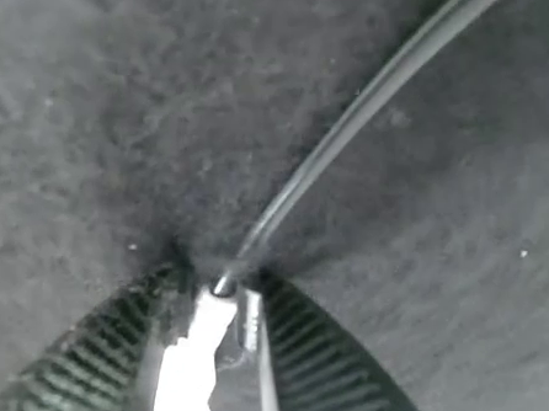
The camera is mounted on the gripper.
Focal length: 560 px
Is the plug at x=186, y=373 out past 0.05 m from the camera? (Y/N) Y
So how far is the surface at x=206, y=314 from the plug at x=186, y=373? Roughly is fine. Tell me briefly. The distance separating the surface at x=206, y=314 and the plug at x=186, y=373 is roughly 0.02 m.
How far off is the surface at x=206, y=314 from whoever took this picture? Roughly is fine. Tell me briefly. The surface at x=206, y=314 appears at a camera distance of 0.12 m.
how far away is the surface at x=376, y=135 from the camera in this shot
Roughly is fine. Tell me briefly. The range from the camera to the surface at x=376, y=135 is 0.10 m.
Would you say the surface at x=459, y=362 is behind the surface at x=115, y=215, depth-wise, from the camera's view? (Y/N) Y
